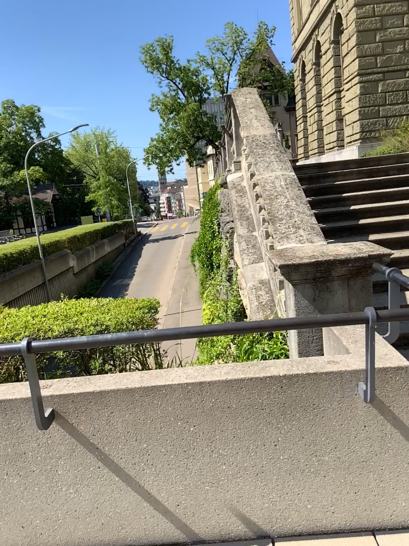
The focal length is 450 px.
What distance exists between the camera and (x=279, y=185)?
12.5 ft

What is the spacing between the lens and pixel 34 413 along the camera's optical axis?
1.97m

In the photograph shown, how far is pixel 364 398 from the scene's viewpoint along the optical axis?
6.33ft

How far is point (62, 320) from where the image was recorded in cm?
307

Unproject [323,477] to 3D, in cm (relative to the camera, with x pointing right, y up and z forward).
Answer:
(53, -93, 201)

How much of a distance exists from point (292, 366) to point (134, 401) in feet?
2.30

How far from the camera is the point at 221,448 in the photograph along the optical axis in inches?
78.4

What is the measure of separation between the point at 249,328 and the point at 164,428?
2.42 ft

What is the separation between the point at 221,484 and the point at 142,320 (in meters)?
1.26

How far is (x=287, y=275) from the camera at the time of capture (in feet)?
8.91

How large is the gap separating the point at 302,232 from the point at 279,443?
1659mm

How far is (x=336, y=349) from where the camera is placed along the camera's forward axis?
2.25 m

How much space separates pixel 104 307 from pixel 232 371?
1324mm

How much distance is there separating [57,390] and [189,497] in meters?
0.76

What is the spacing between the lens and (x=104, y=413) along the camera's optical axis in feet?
6.49

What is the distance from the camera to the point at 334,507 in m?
2.04

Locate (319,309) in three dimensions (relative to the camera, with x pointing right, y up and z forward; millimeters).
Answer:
(715, -260, 2799)

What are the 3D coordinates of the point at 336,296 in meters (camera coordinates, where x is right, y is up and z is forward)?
(0.81, -0.18, 2.75)
